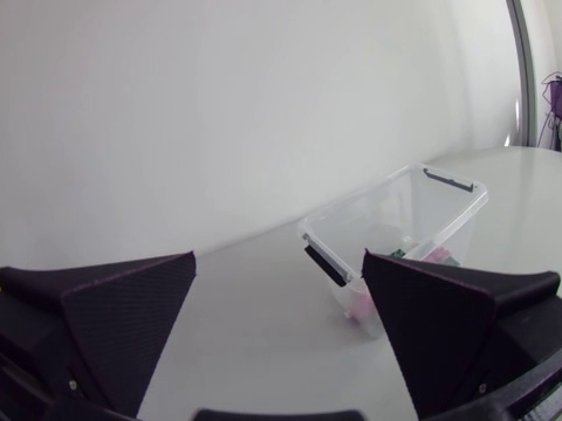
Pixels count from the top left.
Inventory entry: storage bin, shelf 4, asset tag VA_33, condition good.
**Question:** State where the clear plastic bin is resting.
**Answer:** The clear plastic bin is resting on the white table.

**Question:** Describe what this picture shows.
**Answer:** A gripper with two dark fingers faces a white surface holding a clear plastic bin with a few pink and green items inside, in front of a plain white wall or panel.

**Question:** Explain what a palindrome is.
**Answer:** A palindrome is a word or phrase that reads the same forwards and backwards, such as "level".

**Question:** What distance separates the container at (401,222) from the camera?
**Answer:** approx. 531 mm

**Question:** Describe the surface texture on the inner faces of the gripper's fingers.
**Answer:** Fine ridges or lines

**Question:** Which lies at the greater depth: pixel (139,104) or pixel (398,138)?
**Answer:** pixel (398,138)

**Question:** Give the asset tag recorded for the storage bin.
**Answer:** VA_33

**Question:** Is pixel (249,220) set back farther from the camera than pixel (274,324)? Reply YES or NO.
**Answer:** YES

